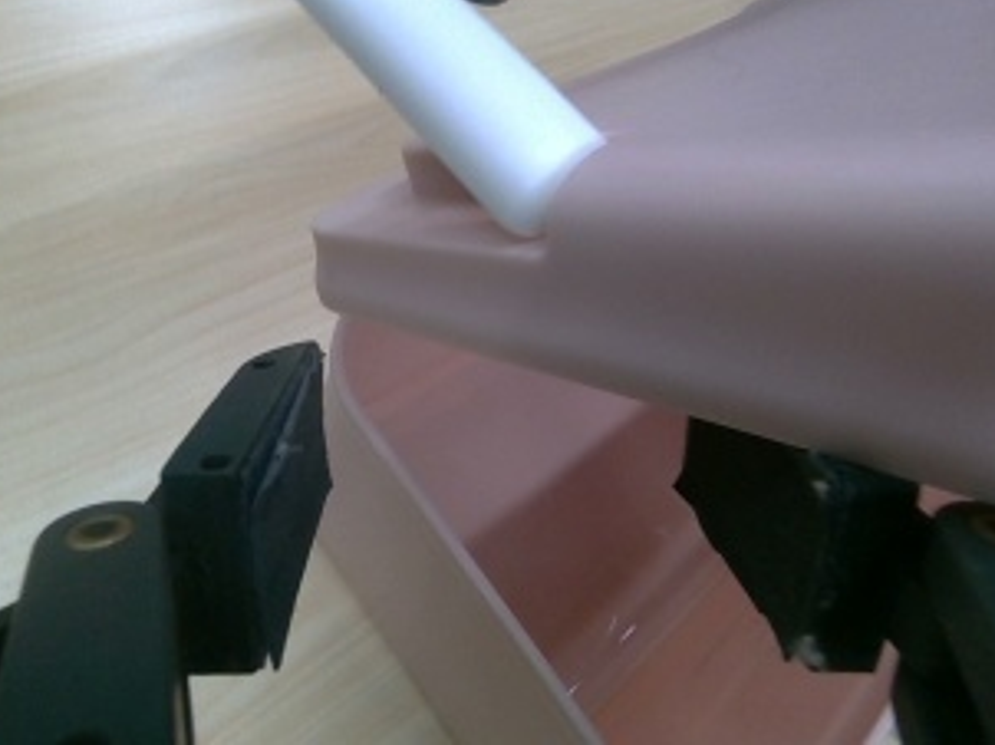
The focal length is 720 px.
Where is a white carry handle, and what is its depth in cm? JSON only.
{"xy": [482, 110], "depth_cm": 8.5}
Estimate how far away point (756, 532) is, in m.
0.083
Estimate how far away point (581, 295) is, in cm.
8.4
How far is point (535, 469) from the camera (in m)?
0.307
